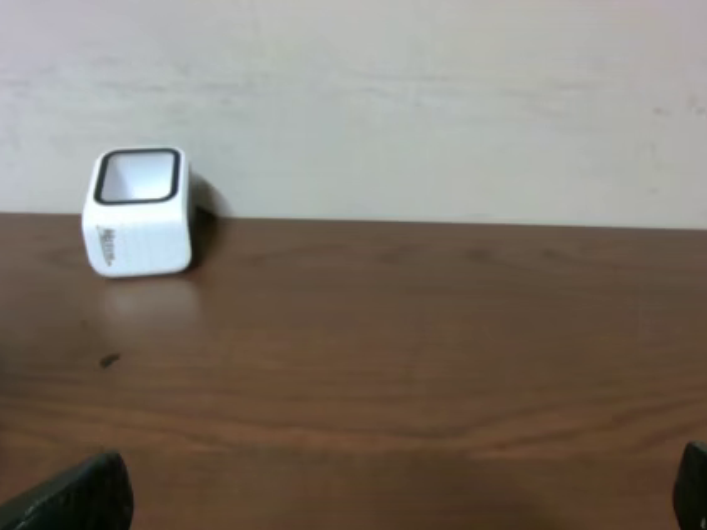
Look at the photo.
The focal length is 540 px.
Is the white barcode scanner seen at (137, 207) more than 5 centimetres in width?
Yes

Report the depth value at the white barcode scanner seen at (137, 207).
~46.9 centimetres

